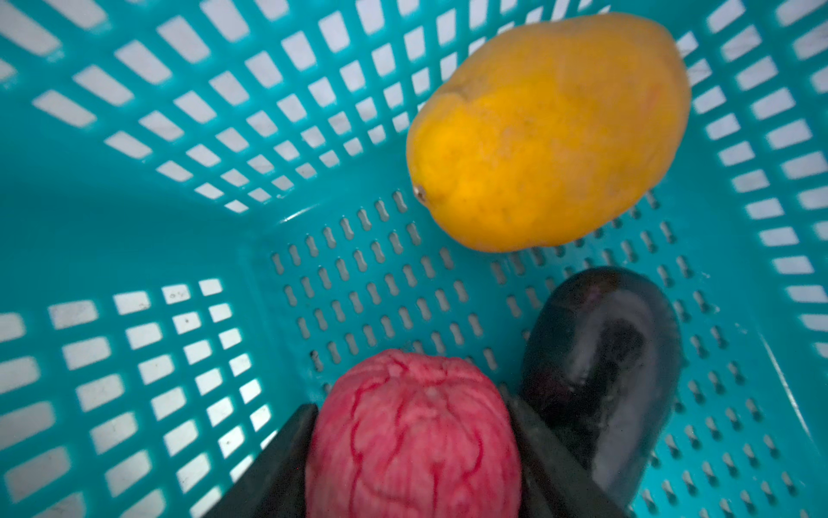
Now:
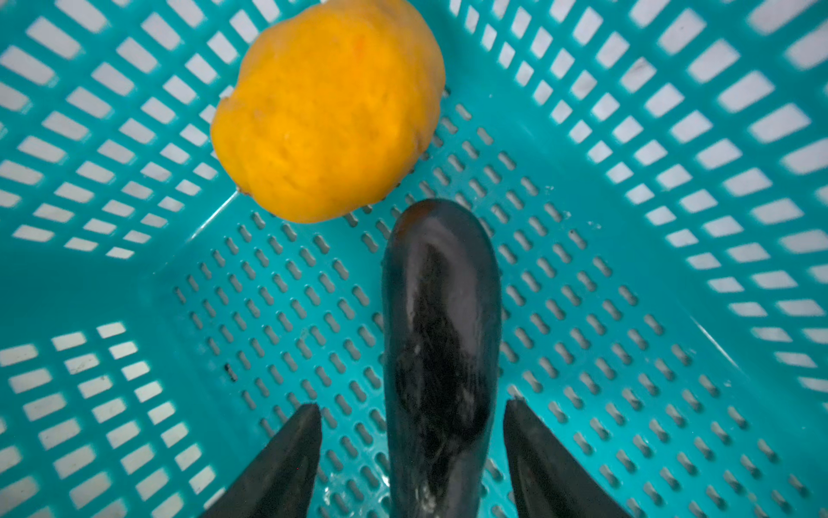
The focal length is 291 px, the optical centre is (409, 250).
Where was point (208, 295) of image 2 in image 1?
[309, 273]
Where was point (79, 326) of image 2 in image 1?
[184, 276]
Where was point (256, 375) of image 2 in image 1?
[343, 372]
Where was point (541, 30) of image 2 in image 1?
[798, 123]
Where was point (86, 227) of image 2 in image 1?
[222, 174]
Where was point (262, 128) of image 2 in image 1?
[508, 151]
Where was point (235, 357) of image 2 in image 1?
[324, 346]
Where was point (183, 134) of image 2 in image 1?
[358, 103]
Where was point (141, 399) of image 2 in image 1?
[235, 373]
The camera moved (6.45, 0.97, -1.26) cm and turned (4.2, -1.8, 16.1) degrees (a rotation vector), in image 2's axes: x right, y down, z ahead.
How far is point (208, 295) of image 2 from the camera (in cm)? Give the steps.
Same point in image 1: (309, 273)
Lens distortion: small
With the camera's turn undone = (309, 273) rotated by (-4.2, 1.8, -16.1) degrees = (331, 320)
Parallax in x = 331 - 208 = 123 px
Pixels from centre = 331 - 409 = -78 px
Depth = (focal length * move right - pixels from centre * move ahead) / parallax = (291 * 6.45 - (-78) * (-1.26)) / 123 = (1876.95 - 98.28) / 123 = 1778.67 / 123 = 14.5 cm
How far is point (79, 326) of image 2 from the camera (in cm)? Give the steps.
Same point in image 1: (184, 276)
Lens distortion: small
With the camera's turn undone = (184, 276) rotated by (-4.2, 1.8, -16.1) degrees = (213, 357)
Parallax in x = 213 - 79 = 134 px
Pixels from centre = 213 - 409 = -196 px
Depth = (focal length * move right - pixels from centre * move ahead) / parallax = (291 * 6.45 - (-196) * (-1.26)) / 134 = (1876.95 - 246.96) / 134 = 1629.99 / 134 = 12.2 cm
